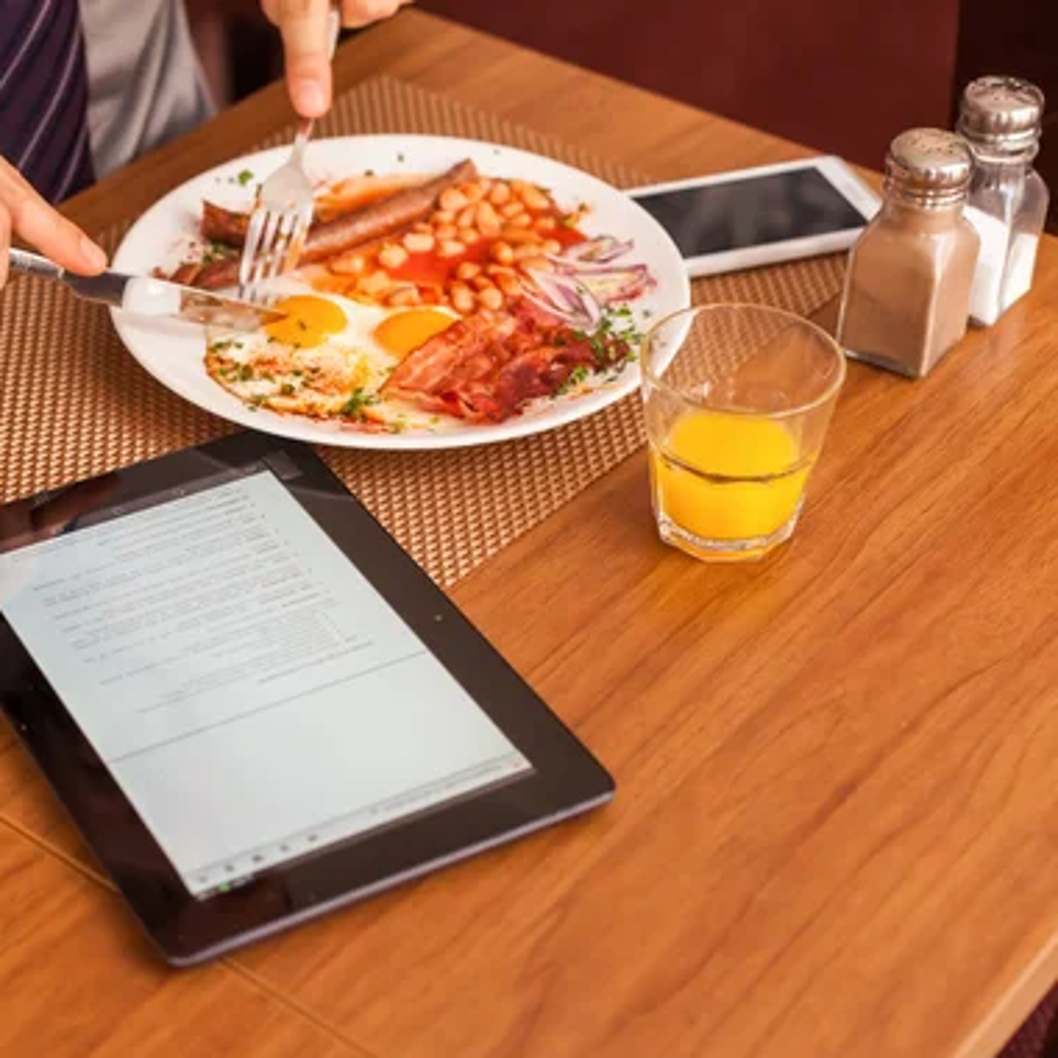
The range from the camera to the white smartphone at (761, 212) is 1289 mm.
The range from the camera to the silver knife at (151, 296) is 1223 mm.
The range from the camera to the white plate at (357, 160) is 1337 mm.
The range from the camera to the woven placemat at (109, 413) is 1206 mm.
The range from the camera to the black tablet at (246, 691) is 1055 mm.
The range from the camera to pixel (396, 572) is 1101 mm.
